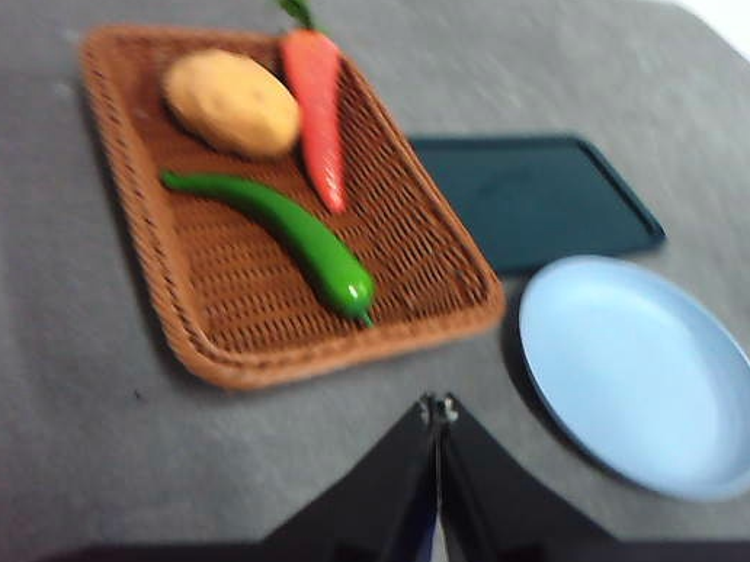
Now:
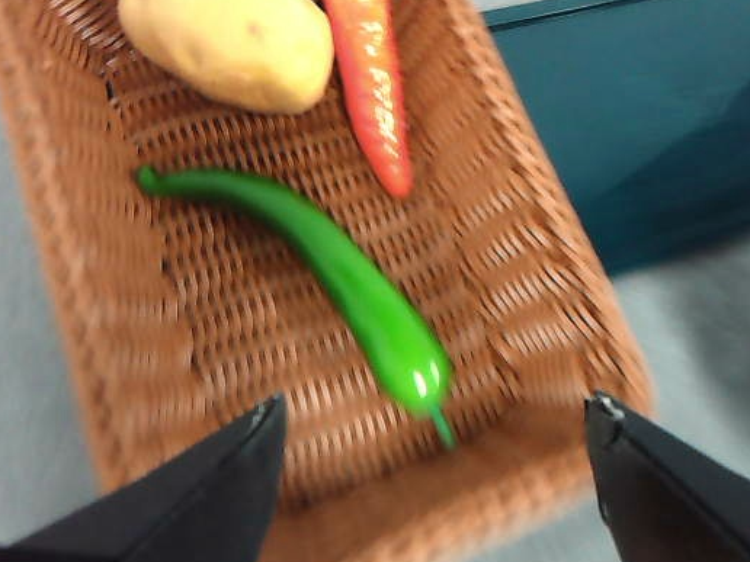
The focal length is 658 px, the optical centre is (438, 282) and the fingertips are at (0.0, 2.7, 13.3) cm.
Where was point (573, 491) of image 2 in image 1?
[454, 327]
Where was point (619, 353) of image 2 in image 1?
[482, 272]
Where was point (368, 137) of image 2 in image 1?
[317, 171]
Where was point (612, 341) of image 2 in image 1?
[477, 265]
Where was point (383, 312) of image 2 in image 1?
[330, 252]
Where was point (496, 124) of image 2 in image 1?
[399, 159]
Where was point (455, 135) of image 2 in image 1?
[373, 174]
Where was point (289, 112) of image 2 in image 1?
[269, 153]
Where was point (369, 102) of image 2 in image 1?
[319, 151]
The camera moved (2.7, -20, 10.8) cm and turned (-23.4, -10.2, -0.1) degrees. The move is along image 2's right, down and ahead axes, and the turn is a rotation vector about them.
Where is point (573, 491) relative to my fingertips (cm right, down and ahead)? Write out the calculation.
Match in image 1: (454, 327)
Lens distortion: small
Without the rotation = (454, 327) rotated by (23.4, 10.2, 0.1) degrees = (579, 46)
Disparity in y = 46 - 491 = -445 px
Pixels from centre = 46 - 282 = -236 px
Depth = (focal length · move down - pixels from centre · move ahead) / disparity = (658 · (-20) - (-236) · 10.8) / (-445) = (-13160 - (-2548.8)) / (-445) = -10611.2 / (-445) = 23.8 cm
Right of the camera = (x - centre x) · depth / focal length = (573 - 438) · 23.8 / 658 = 4.9 cm
Down from the camera = (y - centre y) · depth / focal length = (491 - 282) · 23.8 / 658 = 7.6 cm
From the fingertips = (right, down, depth) - fingertips = (4.9, 7.6, 23.8) - (0.0, 2.7, 13.3) = (4.9, 4.9, 10.5) cm
Between the fingers? no
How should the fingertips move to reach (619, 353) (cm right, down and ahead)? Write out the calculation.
Match in image 1: (482, 272)
Lens distortion: small
Without the rotation = (482, 272) rotated by (23.4, 10.2, 0.1) degrees = (615, -20)
Disparity in y = -20 - 353 = -373 px
Pixels from centre = -20 - 282 = -302 px
Depth = (focal length · move down - pixels from centre · move ahead) / disparity = (658 · (-20) - (-302) · 10.8) / (-373) = (-13160 - (-3261.6)) / (-373) = -9898.4 / (-373) = 26.5 cm
Right of the camera = (x - centre x) · depth / focal length = (619 - 438) · 26.5 / 658 = 7.3 cm
Down from the camera = (y - centre y) · depth / focal length = (353 - 282) · 26.5 / 658 = 2.9 cm
From the fingertips = (right, down, depth) - fingertips = (7.3, 2.9, 26.5) - (0.0, 2.7, 13.3) = (7.3, 0.2, 13.2) cm
Between the fingers? no
